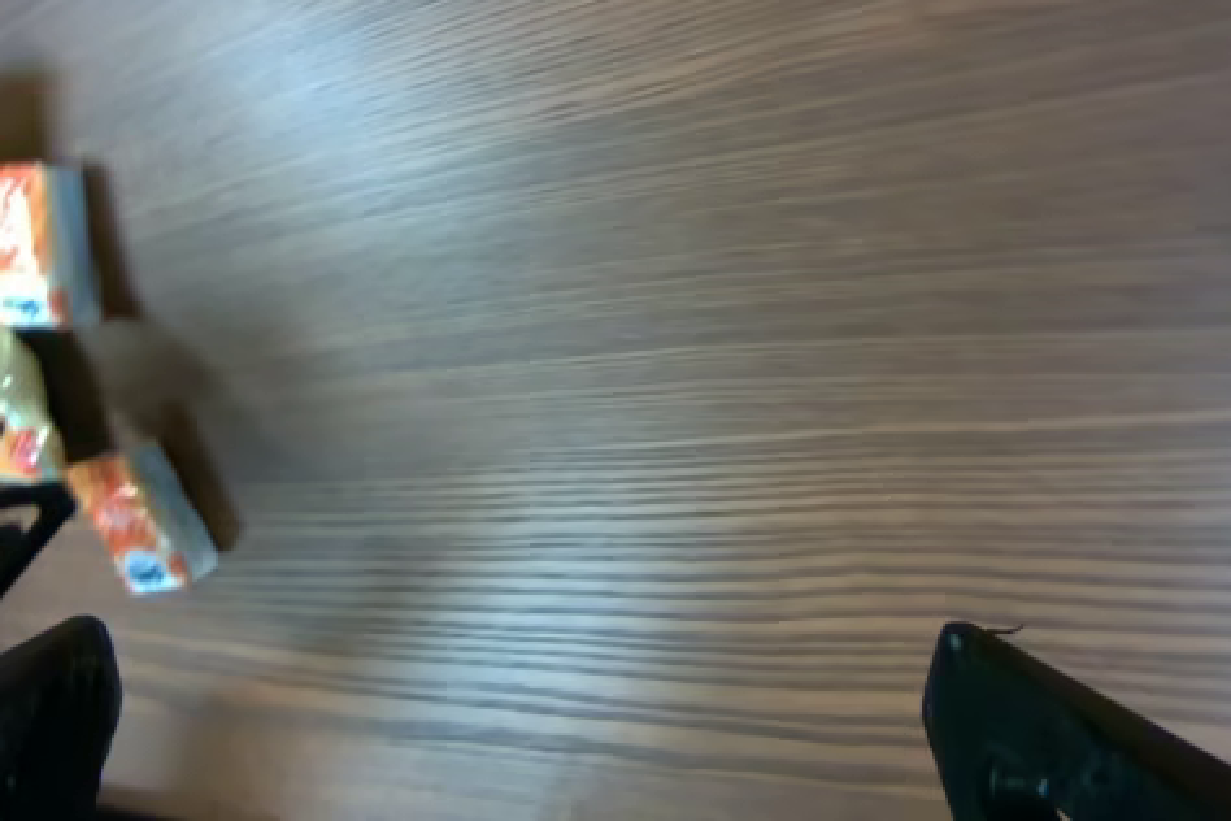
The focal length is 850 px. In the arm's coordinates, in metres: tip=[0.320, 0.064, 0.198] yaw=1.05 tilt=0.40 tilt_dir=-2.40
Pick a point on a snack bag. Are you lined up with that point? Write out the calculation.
Snack bag: pixel (19, 198)
Spot straight below the gripper: (761, 280)
Offset right in the picture ≈ -0.317 m
Offset up in the picture ≈ 0.014 m
Picture right, in the arm's axes = (cos(yaw), sin(yaw)) = (cos(1.05), sin(1.05)) = (0.498, 0.867)
Picture up, in the arm's axes = (-sin(yaw), cos(yaw)) = (-0.867, 0.498)
Move = offset right * picture right + offset up * picture up = -0.317 * (0.498, 0.867) + 0.014 * (-0.867, 0.498) = (-0.170, -0.268) m
Goal = tip + move = (0.320, 0.064) + (-0.170, -0.268) = (0.150, -0.204) m
Length of the move = sqrt((-0.170)^2 + (-0.268)^2) = 0.317 m
Lined up (within 0.02 m)? 0.317 >= 0.02, so no
